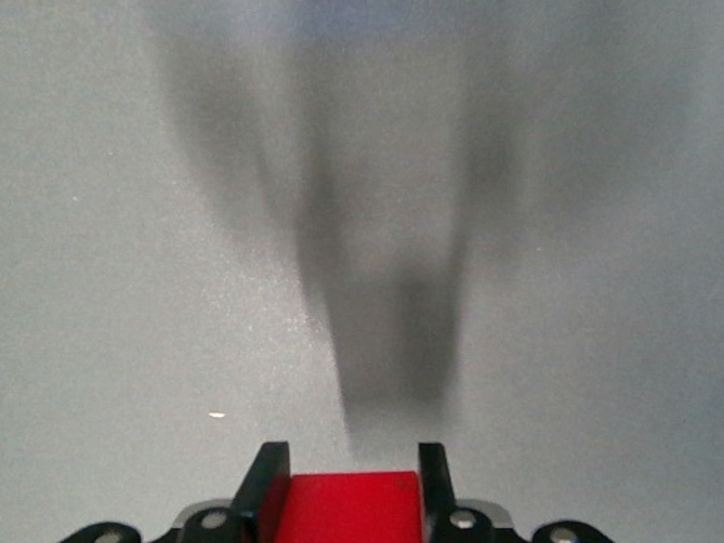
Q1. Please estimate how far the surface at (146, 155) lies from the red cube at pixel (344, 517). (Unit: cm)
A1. 11.1

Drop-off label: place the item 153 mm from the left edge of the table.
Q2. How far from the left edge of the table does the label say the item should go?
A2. The label says it should go 153 mm from the left edge.

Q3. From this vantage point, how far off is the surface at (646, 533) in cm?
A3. 23.9

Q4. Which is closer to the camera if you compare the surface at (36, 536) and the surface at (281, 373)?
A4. surface at (281, 373)

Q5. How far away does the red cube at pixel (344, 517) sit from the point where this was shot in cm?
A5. 13.5

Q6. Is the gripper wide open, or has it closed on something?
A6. Closed on a red block

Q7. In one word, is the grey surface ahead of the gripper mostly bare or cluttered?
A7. Bare

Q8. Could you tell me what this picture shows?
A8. A robot gripper with black fingers has a red block between them, above a plain grey surface with soft shadows across it.

